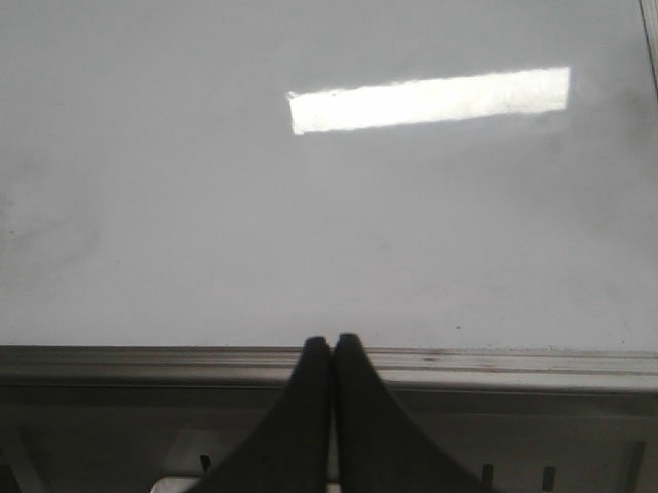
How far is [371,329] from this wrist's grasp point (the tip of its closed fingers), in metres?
0.153

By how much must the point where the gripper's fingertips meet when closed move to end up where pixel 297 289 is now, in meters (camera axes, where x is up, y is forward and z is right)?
(0.002, 0.160, -0.020)

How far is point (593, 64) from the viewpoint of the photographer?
0.954 ft

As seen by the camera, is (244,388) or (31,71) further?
(31,71)

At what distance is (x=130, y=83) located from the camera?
0.320m

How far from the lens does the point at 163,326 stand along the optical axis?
0.280 metres

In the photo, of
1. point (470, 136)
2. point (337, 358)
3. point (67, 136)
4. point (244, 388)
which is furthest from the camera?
point (67, 136)

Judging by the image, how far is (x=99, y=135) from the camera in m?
0.314

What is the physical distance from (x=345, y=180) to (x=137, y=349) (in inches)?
5.86

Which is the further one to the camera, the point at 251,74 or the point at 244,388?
the point at 251,74

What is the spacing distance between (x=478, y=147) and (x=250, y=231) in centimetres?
13.9

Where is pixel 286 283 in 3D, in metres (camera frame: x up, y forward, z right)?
(-0.027, 0.279, -0.026)

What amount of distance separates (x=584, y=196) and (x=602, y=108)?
0.176 feet

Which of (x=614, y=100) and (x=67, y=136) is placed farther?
(x=67, y=136)

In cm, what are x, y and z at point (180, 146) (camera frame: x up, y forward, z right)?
(5.4, 30.6, -9.3)

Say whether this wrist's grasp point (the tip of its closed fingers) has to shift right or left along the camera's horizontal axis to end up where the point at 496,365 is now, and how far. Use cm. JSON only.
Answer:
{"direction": "right", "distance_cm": 8.0}

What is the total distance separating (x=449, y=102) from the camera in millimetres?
295

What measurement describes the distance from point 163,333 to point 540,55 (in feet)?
0.875

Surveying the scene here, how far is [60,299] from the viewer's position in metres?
0.290

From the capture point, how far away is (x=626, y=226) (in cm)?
26.7

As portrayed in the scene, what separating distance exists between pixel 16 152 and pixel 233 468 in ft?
1.055

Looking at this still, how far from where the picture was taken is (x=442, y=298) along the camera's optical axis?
10.56 inches

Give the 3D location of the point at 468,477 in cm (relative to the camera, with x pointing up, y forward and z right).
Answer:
(-3.0, 6.4, 1.7)

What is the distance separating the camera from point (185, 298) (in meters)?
0.283

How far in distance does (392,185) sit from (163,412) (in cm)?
18.6

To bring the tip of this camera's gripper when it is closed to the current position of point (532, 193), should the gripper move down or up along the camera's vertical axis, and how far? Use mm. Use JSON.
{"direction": "up", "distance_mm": 55}

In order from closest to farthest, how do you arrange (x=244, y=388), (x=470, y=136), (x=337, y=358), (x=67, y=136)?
(x=337, y=358)
(x=244, y=388)
(x=470, y=136)
(x=67, y=136)
